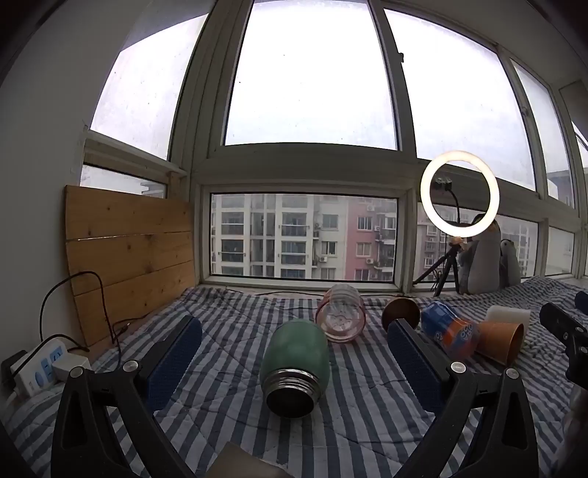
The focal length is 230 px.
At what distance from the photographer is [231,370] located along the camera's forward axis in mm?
260

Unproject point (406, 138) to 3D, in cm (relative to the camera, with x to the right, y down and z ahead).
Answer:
(36.7, -37.0, 61.6)

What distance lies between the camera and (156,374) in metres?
0.061

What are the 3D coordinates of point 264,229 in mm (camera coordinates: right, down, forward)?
(-99, -68, 731)

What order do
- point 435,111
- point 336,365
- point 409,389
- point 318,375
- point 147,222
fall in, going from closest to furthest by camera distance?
point 318,375 < point 409,389 < point 336,365 < point 147,222 < point 435,111

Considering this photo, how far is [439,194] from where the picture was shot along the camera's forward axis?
58.4 cm

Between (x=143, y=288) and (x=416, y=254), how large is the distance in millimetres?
796

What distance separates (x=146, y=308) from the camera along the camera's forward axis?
0.426 meters

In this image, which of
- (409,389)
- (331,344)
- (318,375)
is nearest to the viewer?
(318,375)

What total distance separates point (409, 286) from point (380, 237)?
0.187m

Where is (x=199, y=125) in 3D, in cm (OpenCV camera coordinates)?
(-32.4, -42.6, 63.8)

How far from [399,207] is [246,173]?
1.640 feet

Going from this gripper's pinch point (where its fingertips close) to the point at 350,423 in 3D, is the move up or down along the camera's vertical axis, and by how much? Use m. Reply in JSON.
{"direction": "down", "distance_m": 0.138}

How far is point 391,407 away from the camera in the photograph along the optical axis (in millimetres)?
189

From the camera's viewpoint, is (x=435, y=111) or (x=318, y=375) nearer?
(x=318, y=375)

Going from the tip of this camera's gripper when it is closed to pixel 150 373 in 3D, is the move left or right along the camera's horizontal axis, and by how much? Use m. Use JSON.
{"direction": "left", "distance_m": 0.050}

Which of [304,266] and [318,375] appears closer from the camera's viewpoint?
[318,375]

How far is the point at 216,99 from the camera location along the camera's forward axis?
63.3 cm

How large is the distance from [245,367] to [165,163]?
0.557 meters

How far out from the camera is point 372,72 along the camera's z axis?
60.9cm

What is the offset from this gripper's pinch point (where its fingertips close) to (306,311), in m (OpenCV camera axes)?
(0.026, 0.099, 0.359)

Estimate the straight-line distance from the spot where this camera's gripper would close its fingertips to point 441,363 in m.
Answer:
0.086

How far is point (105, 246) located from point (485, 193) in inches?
42.90

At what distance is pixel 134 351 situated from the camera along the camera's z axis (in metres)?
0.258

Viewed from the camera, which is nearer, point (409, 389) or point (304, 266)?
point (409, 389)

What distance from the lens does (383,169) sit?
62.5 centimetres

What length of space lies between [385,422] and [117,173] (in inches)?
25.41
